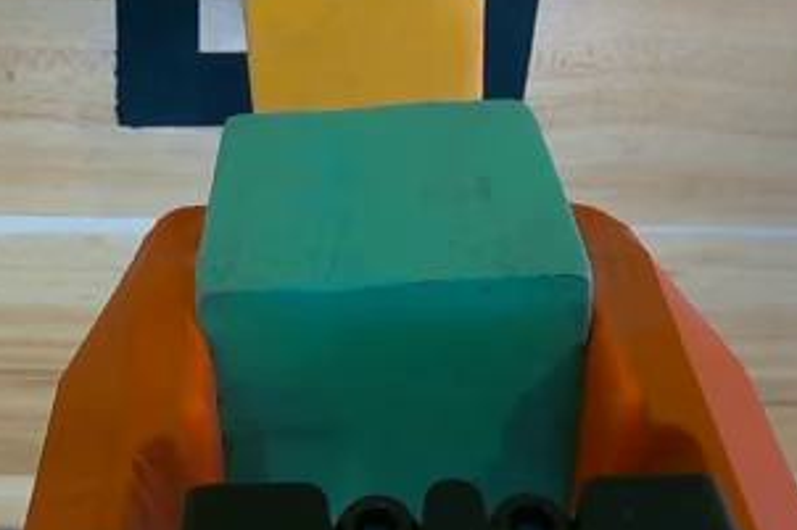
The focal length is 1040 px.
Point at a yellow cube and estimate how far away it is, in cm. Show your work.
Pixel: (365, 3)
Edges: (245, 17), (485, 1)
Apparent size = √((485 − 245)² + (17 − 1)²) = 241 px
True size ≈ 3.9 cm
Depth = focal length × true size ÷ apparent size = 1040 × 3.9 ÷ 241 = 16.8 cm
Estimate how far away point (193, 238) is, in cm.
12.8
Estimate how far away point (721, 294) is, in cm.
29.5
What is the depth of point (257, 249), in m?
0.115
